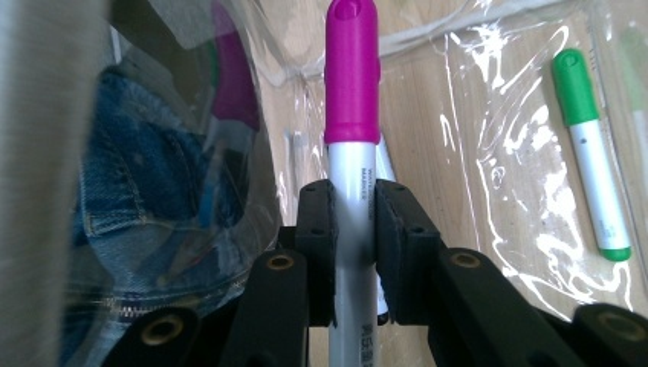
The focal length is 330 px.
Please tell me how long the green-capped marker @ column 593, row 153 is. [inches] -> I'd say 5.3 in.
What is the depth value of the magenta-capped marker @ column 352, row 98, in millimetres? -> The camera is 101 mm from the magenta-capped marker @ column 352, row 98.
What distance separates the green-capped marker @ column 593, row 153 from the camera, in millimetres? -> Close to 202 mm.
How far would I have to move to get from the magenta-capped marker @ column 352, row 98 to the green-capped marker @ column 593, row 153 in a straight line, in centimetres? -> roughly 18.7 cm
